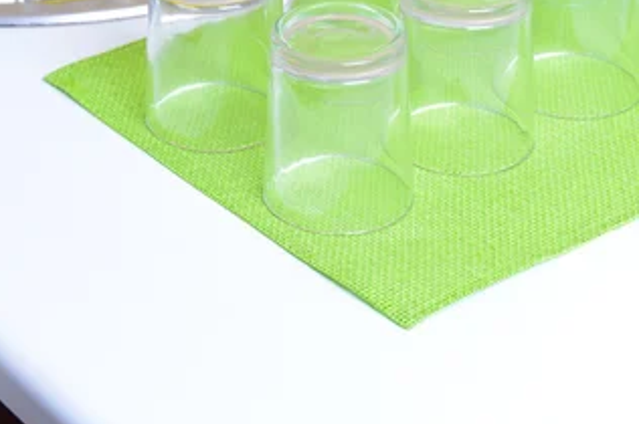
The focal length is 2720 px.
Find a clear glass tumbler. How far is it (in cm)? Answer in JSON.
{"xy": [338, 120], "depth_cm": 138.5}
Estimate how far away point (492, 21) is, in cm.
139.7
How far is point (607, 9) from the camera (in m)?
1.46
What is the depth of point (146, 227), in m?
1.38
